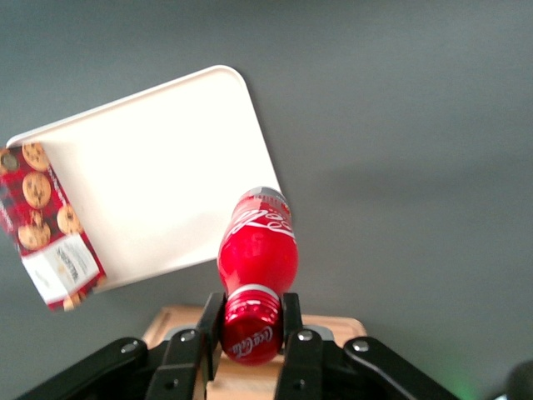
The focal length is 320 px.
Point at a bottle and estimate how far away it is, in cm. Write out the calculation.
Location: (258, 253)
Edge pixels: (220, 275), (295, 275)
Size in the image = 295 - 220 = 75 px
Actual size: about 4.4 cm
Depth = focal length * actual size / size in the image = 320 * 4.4 / 75 = 18.8 cm
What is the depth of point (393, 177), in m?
0.47
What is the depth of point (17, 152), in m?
0.42
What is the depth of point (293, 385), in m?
0.08
